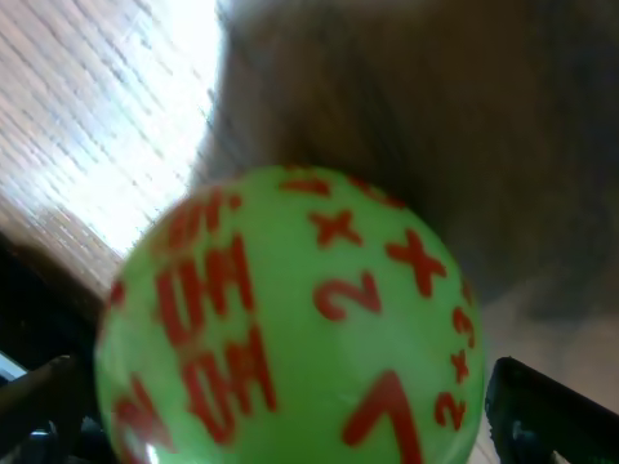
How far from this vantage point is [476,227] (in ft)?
0.30

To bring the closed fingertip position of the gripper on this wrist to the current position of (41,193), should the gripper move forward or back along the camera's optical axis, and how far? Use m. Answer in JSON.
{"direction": "forward", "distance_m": 0.021}

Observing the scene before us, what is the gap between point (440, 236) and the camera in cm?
9.5

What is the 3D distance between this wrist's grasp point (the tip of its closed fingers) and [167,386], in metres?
0.04

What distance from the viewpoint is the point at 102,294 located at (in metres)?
0.14

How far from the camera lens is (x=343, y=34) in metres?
0.07

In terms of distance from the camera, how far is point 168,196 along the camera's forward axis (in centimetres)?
10.6

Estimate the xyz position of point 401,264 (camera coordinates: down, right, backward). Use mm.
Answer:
(5, 14, -67)

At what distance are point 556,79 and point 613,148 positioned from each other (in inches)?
0.67

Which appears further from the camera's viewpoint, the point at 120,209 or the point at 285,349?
the point at 120,209

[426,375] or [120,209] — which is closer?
[426,375]

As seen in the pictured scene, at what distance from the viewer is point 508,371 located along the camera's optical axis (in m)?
0.09

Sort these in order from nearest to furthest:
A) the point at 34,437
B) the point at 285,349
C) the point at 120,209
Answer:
the point at 285,349
the point at 34,437
the point at 120,209

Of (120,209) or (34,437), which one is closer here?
(34,437)

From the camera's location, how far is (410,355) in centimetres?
6.2

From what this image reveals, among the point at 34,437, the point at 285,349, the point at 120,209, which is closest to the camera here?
the point at 285,349

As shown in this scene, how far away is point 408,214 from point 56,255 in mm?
118

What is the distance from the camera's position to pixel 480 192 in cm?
8.7

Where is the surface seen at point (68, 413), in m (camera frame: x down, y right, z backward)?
(0.040, -0.053, -0.088)

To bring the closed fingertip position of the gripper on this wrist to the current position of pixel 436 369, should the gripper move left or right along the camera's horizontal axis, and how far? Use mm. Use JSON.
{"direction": "right", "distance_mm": 27}

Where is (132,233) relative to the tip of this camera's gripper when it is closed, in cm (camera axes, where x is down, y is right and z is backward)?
(-3.3, -4.3, -2.3)

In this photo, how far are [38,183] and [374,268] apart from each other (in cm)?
10.2

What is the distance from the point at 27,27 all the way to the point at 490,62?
92 millimetres

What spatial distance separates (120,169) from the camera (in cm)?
10.4

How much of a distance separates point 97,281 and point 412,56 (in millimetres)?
120

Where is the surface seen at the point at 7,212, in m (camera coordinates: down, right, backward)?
(-0.006, -0.096, -0.126)
